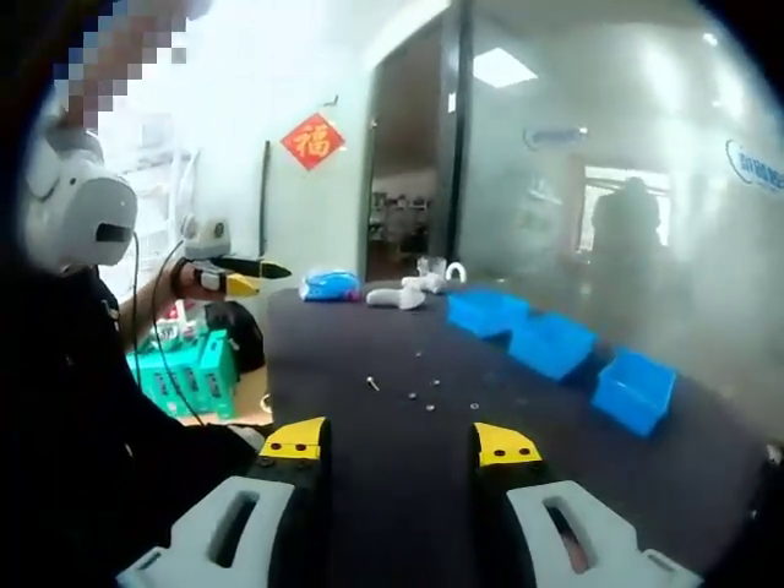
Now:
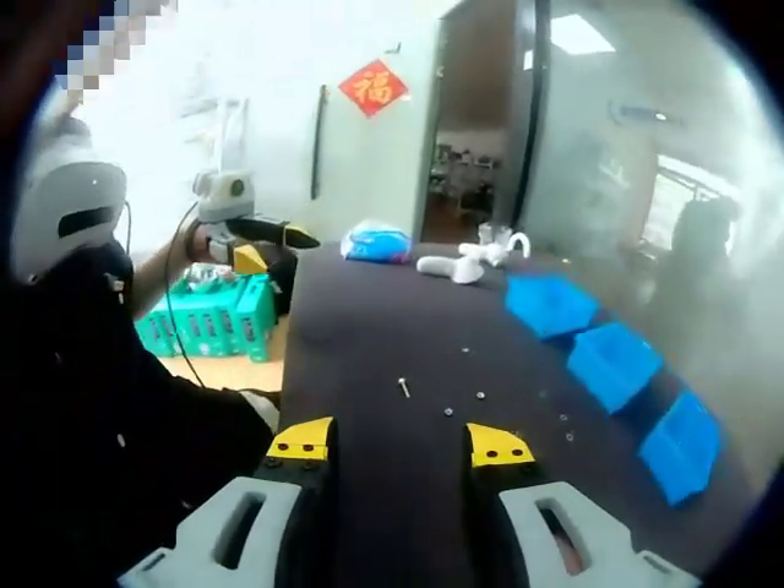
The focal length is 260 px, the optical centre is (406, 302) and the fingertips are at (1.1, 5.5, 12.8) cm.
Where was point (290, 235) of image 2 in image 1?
[266, 268]
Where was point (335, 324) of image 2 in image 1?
[307, 348]
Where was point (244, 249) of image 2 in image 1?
[235, 276]
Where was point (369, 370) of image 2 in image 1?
[342, 378]
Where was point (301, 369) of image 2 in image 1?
[286, 384]
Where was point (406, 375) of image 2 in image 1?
[373, 375]
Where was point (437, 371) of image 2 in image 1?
[398, 371]
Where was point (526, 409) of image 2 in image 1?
[476, 388]
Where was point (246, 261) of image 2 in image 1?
[239, 285]
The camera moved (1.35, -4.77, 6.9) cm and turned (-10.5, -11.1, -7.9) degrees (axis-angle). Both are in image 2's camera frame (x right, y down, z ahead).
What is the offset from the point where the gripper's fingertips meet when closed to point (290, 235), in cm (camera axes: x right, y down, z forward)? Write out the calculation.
Match in image 1: (266, 268)
Lens distortion: too large to triangulate
Depth by eye ≈ 29.5 cm
Right of the camera ≈ -14.5 cm
Down from the camera ≈ -8.3 cm
Offset = (right, down, depth) − fingertips = (-14.5, -8.3, 29.5) − (1.1, 5.5, 12.8) = (-15.6, -13.8, 16.7) cm
Between the fingers? no
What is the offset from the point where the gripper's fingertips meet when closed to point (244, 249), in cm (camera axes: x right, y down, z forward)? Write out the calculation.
Match in image 1: (235, 276)
Lens distortion: too large to triangulate
Depth by eye ≈ 23.0 cm
Right of the camera ≈ -17.0 cm
Down from the camera ≈ -5.5 cm
Offset = (right, down, depth) − fingertips = (-17.0, -5.5, 23.0) − (1.1, 5.5, 12.8) = (-18.1, -11.0, 10.2) cm
Between the fingers? no
